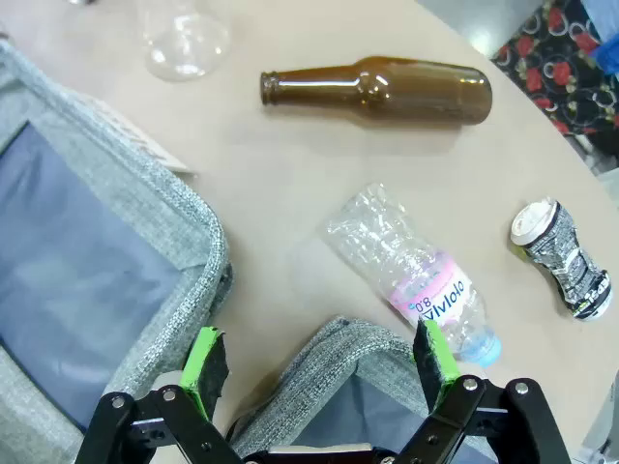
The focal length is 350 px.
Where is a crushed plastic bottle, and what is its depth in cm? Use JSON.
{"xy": [415, 271], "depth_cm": 23.3}
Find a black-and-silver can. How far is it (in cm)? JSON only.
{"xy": [564, 258], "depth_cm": 25.5}
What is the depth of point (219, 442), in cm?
7.2
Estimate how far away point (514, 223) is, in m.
0.29
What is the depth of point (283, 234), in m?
0.27
